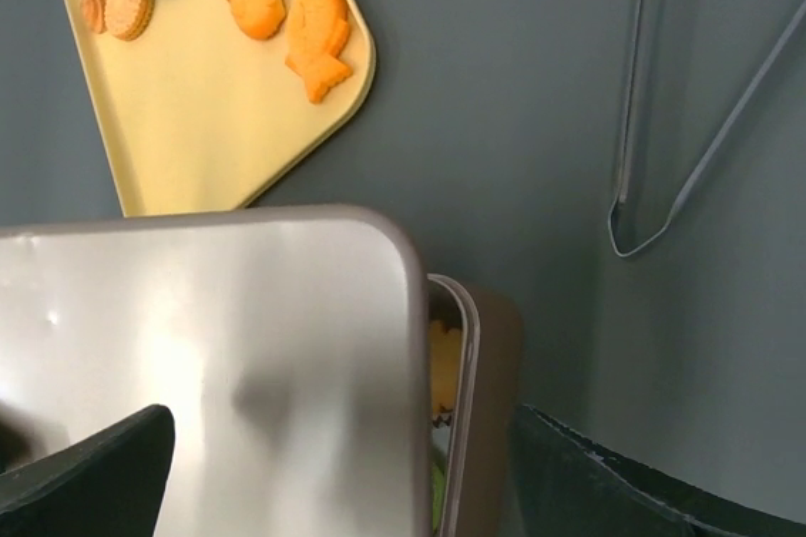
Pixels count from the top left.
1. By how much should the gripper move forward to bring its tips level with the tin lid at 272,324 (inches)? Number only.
1.0
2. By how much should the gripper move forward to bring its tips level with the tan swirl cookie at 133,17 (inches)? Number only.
14.6
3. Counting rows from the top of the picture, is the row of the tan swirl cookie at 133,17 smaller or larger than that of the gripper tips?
smaller
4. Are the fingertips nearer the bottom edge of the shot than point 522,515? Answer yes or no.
no
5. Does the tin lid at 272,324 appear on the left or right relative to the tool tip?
left
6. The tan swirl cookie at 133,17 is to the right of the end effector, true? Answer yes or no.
no
